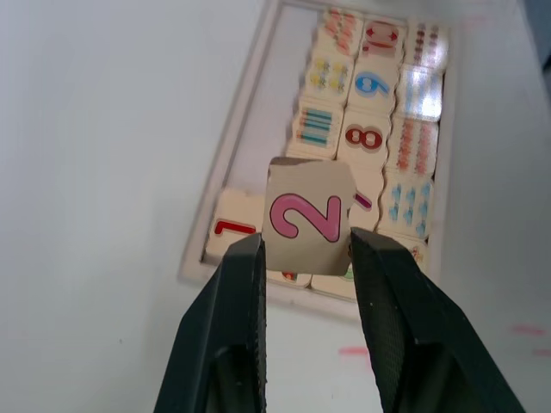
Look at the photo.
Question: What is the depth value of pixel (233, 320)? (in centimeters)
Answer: 6 centimeters

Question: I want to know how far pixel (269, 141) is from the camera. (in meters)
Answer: 0.19 meters

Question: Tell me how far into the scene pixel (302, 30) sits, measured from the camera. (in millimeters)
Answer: 216 millimeters

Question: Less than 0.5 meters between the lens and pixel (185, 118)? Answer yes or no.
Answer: yes

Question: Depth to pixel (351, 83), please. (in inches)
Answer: 8 inches

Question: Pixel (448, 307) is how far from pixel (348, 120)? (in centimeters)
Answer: 15 centimeters

